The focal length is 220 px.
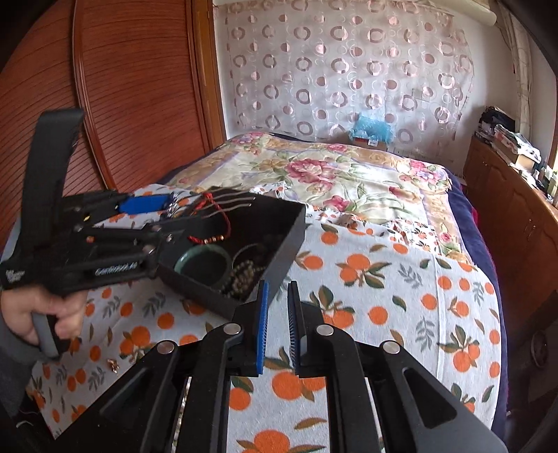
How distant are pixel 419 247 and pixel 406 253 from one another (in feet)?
1.488

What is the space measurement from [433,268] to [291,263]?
17.7 centimetres

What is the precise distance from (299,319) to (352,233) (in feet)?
0.659

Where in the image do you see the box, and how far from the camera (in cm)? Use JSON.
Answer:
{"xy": [289, 244], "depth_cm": 20.4}

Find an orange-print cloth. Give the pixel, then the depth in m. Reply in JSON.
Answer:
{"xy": [384, 279], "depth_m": 0.212}

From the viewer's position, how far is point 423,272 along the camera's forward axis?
0.211 meters

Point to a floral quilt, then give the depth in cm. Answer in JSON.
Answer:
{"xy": [331, 174], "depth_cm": 98.5}

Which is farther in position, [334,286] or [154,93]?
[154,93]

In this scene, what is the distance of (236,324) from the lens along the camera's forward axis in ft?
0.262

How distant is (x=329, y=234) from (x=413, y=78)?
1.864 metres

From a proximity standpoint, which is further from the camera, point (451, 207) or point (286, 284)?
point (451, 207)

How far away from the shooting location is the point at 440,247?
23.04 inches

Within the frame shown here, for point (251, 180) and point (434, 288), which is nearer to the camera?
point (434, 288)

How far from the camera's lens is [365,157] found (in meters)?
1.094

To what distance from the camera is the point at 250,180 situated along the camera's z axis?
96.1 cm

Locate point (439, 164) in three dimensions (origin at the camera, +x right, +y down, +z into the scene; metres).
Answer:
(1.473, -0.640, 1.473)

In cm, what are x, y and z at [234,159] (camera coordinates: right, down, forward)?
(-23.2, -40.8, 109.5)

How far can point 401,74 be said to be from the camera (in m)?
1.167

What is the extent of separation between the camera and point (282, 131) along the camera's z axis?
196.5 cm

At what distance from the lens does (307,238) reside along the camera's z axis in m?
0.264
